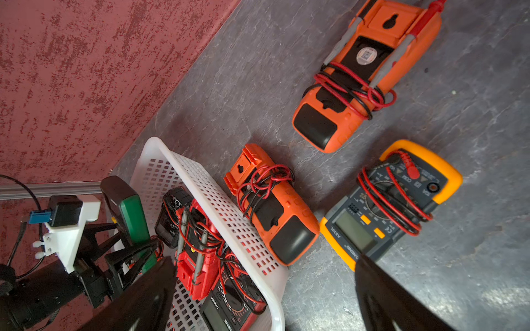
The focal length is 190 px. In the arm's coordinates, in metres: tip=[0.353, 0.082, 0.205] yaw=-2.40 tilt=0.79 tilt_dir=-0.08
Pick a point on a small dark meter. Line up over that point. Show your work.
Small dark meter: at (172, 218)
Spot straight below the gripper: (337, 216)
Gap right in the image ≈ -0.314 m
Gap up in the image ≈ -0.033 m
Image right, in the arm's axes = (cos(yaw), sin(yaw)) = (cos(-2.40), sin(-2.40)) = (-0.737, -0.675)
Image up, in the arm's axes = (-sin(yaw), cos(yaw)) = (0.675, -0.737)
Move = gap right × image right + gap up × image up = -0.314 × (-0.737, -0.675) + (-0.033) × (0.675, -0.737) = (0.209, 0.236) m
Goal = tip + move = (0.353, 0.082) + (0.209, 0.236) = (0.562, 0.318) m
Distance to move = √(0.209² + 0.236²) = 0.315 m
Already lined up (within 0.02 m)? 0.315 ≥ 0.02, so no
